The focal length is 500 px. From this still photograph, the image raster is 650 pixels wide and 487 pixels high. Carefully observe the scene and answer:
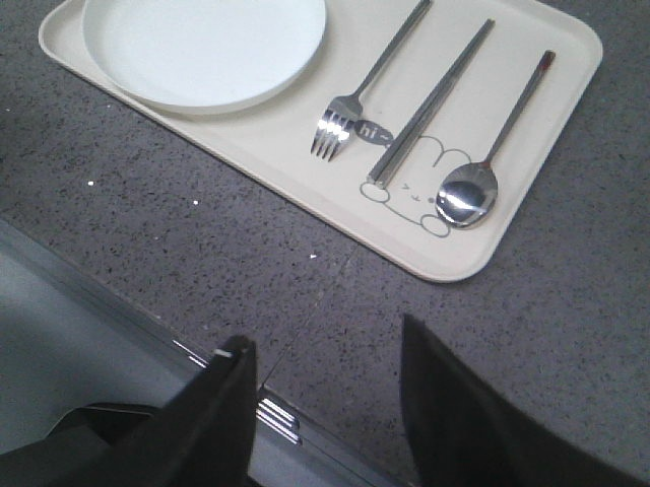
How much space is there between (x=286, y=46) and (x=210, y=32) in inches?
2.44

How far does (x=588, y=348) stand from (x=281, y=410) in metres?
0.19

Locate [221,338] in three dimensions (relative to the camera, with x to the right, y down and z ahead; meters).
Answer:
(-0.060, 0.064, 0.299)

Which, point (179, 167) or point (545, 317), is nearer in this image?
point (545, 317)

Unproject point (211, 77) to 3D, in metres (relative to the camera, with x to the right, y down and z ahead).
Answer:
(-0.083, -0.116, 0.377)

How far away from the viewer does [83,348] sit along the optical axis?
3.714 ft

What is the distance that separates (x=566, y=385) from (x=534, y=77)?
0.750ft

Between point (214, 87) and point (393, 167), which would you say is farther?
point (214, 87)

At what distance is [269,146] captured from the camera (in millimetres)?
356

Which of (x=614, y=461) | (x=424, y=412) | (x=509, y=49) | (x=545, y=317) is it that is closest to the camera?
(x=424, y=412)

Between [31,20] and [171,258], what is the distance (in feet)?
0.81

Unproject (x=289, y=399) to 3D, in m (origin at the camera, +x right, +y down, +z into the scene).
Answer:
(-0.018, 0.095, 0.285)

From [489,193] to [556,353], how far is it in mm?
107

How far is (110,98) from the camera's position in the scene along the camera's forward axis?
0.37 metres

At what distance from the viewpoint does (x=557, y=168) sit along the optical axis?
357 mm

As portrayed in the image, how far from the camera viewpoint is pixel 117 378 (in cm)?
110.4

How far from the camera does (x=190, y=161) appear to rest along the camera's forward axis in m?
0.35

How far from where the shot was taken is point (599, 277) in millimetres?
322

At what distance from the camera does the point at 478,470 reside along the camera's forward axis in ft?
0.22

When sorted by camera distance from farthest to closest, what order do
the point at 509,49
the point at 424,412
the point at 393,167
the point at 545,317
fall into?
1. the point at 509,49
2. the point at 393,167
3. the point at 545,317
4. the point at 424,412

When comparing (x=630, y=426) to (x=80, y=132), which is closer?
(x=630, y=426)

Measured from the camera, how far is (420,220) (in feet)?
1.10

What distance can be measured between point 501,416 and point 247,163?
11.56 inches
